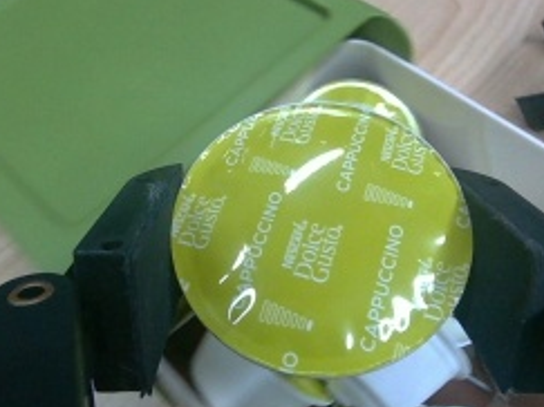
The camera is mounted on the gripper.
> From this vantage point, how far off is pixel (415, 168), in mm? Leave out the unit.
79
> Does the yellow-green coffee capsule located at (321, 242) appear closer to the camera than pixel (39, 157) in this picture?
yes
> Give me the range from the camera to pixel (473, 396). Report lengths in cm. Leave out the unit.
18.3
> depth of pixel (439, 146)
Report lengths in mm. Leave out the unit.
190
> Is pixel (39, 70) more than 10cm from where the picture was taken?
yes
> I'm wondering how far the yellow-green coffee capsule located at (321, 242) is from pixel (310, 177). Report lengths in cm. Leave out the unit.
1.1
